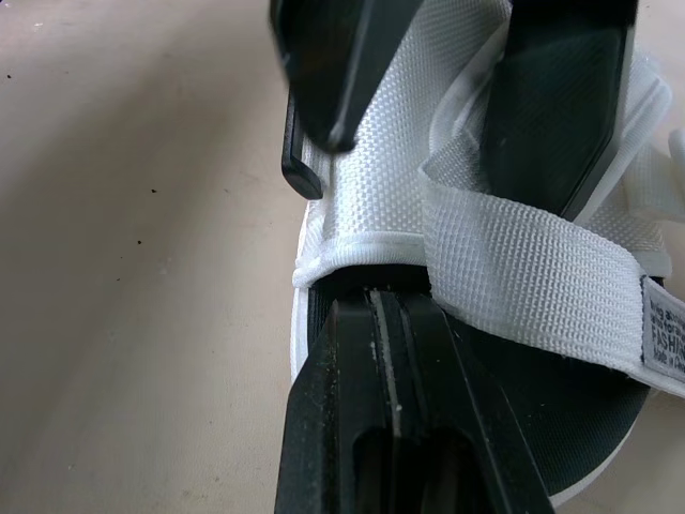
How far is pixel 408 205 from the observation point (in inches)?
3.65

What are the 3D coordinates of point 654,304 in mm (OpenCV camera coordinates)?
(69, 10, 93)

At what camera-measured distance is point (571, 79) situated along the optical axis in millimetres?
91

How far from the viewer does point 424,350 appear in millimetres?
64

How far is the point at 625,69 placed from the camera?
0.088m

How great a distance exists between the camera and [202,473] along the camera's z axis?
110mm

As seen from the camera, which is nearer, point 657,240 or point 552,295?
point 552,295

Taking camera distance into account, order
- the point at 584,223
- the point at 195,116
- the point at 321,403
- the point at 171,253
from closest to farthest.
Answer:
the point at 321,403 < the point at 584,223 < the point at 171,253 < the point at 195,116

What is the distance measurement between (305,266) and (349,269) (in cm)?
1.1

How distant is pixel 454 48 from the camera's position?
11.5 cm

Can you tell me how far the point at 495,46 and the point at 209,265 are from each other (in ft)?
0.372

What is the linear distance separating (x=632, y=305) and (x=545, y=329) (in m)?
0.025

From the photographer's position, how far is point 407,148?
0.328ft

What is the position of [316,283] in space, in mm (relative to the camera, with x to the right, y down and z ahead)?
(-7, 5, 98)

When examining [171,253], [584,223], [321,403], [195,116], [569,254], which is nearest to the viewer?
[321,403]

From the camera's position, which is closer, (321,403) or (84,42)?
(321,403)

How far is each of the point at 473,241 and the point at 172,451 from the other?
9.6 centimetres

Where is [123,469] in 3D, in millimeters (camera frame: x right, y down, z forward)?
(-58, 55, 109)

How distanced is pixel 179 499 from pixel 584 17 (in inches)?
5.95

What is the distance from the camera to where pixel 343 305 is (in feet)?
0.261

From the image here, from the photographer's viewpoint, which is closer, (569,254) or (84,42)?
(569,254)

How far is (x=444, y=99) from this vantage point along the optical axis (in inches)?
4.40

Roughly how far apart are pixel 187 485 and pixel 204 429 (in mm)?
14
